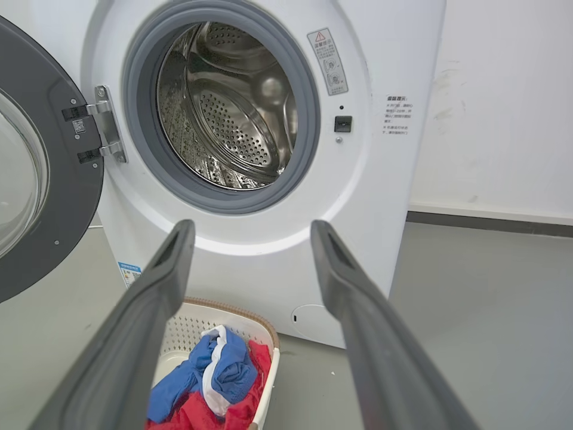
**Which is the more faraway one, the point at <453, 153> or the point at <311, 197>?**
the point at <453, 153>

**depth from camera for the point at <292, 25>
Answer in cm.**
37.1 cm

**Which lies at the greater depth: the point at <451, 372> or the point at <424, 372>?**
the point at <451, 372>

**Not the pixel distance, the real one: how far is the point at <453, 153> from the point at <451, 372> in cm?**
63.4 cm

